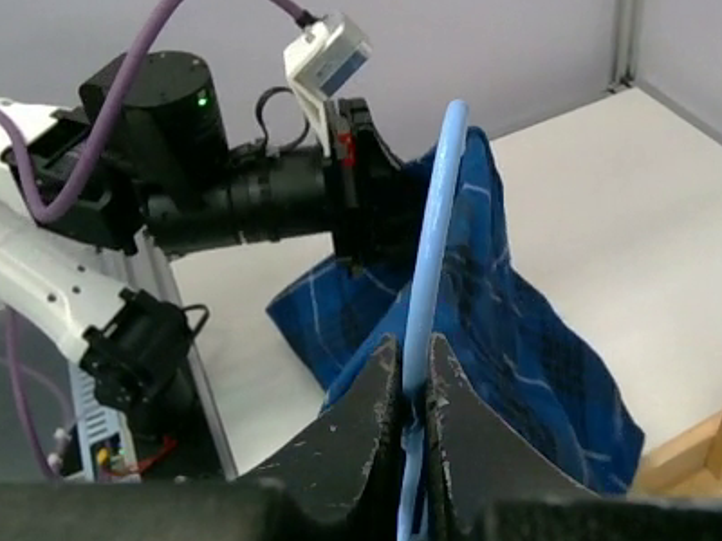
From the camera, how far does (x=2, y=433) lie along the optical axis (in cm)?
73.7

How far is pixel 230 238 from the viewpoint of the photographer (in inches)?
17.44

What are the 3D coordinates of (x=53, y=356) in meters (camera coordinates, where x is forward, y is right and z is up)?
(0.805, -0.332, -0.093)

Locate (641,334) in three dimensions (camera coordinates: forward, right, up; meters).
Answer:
(0.693, 0.284, -0.065)

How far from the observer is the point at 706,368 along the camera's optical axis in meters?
0.65

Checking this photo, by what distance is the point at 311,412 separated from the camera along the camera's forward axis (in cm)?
69.6

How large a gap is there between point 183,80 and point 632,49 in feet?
2.77

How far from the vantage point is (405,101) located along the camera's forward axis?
960 millimetres

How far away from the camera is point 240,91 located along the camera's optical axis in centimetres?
86.6

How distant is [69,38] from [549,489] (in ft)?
2.65

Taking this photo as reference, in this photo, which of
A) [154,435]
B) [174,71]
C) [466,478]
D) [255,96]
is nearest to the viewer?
[466,478]

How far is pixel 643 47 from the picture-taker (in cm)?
100.5

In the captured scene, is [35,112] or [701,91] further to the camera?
[701,91]

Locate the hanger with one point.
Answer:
(432, 246)

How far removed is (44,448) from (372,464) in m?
0.72

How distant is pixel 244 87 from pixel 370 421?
817 mm

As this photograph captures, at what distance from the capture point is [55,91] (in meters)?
0.79

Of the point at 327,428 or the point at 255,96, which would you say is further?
the point at 255,96
